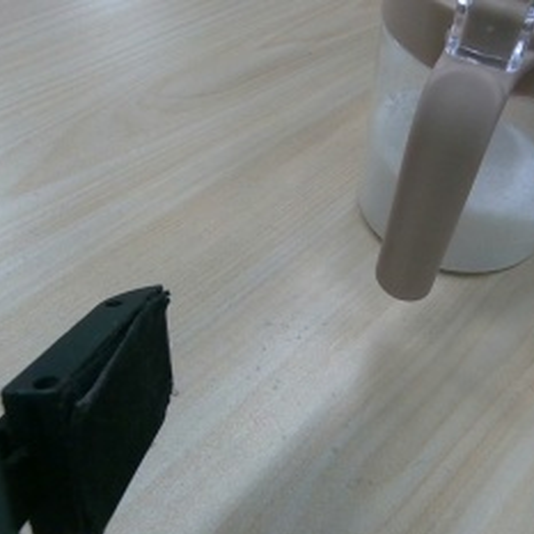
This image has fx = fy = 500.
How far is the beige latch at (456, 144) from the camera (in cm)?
11.4
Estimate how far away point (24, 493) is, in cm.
6.3
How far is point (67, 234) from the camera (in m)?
0.185
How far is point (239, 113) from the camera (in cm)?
24.2
